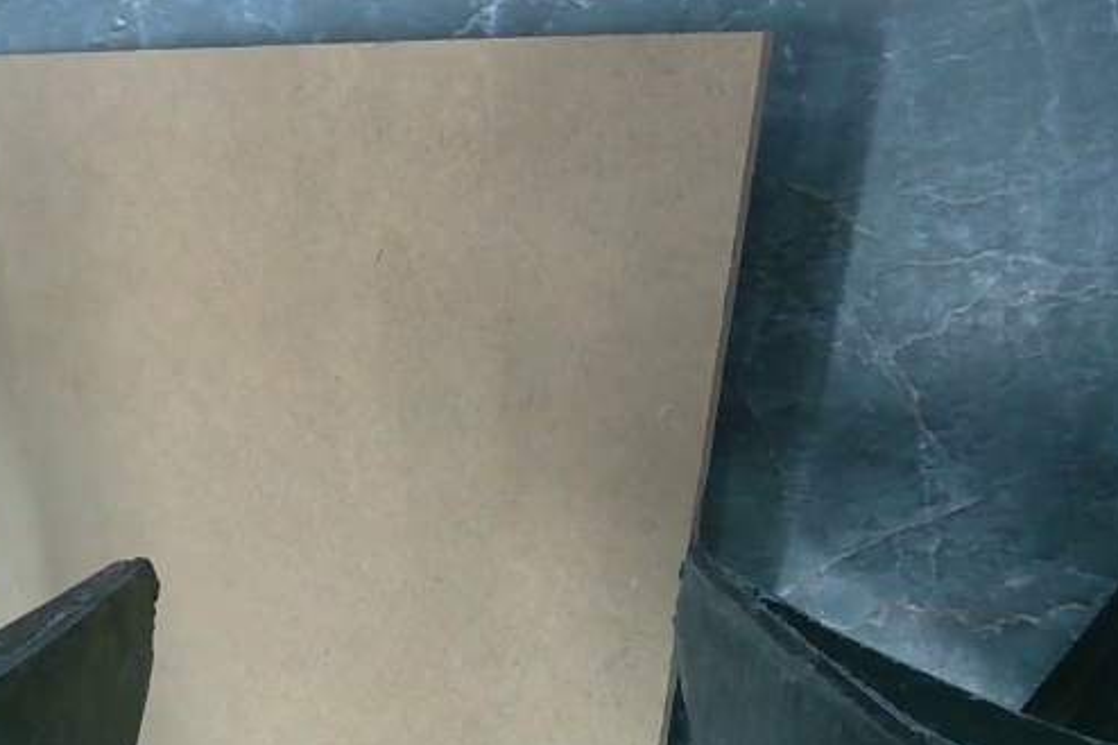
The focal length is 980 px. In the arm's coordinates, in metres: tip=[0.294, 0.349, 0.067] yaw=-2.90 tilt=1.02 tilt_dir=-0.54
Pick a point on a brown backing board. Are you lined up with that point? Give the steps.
Brown backing board: at (342, 268)
Spot straight below the gripper: (615, 517)
Error right in the image ~ -0.079 m
Error up in the image ~ 0.043 m
Image right, in the arm's axes = (cos(yaw), sin(yaw)) = (cos(-2.90), sin(-2.90)) = (-0.971, -0.239)
Image up, in the arm's axes = (-sin(yaw), cos(yaw)) = (0.239, -0.971)
Move = error right * image right + error up * image up = -0.079 * (-0.971, -0.239) + 0.043 * (0.239, -0.971) = (0.087, -0.023) m
New position = tip + move = (0.294, 0.349) + (0.087, -0.023) = (0.381, 0.326) m
Distance to move = sqrt(0.087**2 + (-0.023)**2) = 0.090 m
Lined up (within 0.02 m)? 0.090 >= 0.02, so no
